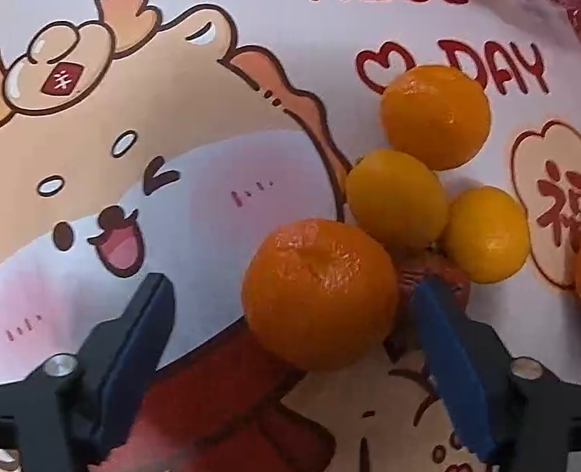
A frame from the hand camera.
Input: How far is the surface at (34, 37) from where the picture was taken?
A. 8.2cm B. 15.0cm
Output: B
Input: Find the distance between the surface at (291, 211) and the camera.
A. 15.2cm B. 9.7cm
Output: A
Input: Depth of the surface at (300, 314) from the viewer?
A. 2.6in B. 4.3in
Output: B
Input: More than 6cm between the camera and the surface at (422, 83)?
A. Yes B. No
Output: A
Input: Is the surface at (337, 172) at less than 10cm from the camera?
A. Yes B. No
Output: B
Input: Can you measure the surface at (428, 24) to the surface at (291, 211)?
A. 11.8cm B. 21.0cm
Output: A
